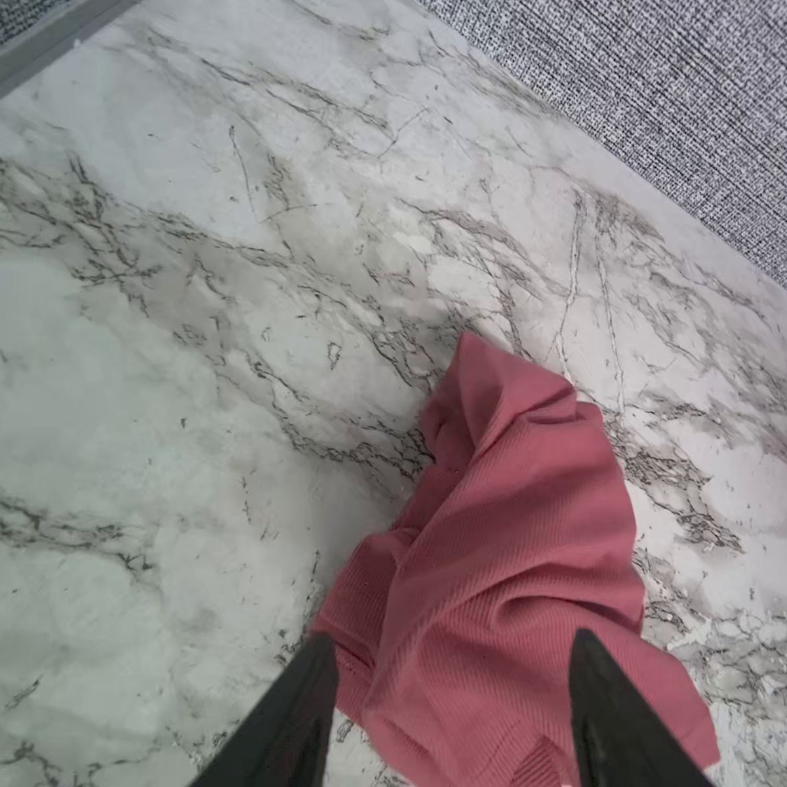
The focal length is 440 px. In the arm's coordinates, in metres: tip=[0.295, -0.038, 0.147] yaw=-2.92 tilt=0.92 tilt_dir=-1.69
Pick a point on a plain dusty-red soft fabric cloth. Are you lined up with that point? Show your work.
Plain dusty-red soft fabric cloth: pixel (464, 597)
Spot straight below the gripper: (328, 623)
Offset right in the image ≈ 0.032 m
Offset up in the image ≈ 0.011 m
Image right, in the arm's axes = (cos(yaw), sin(yaw)) = (cos(-2.92), sin(-2.92)) = (-0.976, -0.220)
Image up, in the arm's axes = (-sin(yaw), cos(yaw)) = (0.220, -0.976)
Move = offset right × image right + offset up × image up = 0.032 × (-0.976, -0.220) + 0.011 × (0.220, -0.976) = (-0.029, -0.018) m
Goal = tip + move = (0.295, -0.038) + (-0.029, -0.018) = (0.266, -0.056) m
Distance to move = √((-0.029)² + (-0.018)²) = 0.034 m
Lined up (within 0.02 m)? 0.034 ≥ 0.02, so no
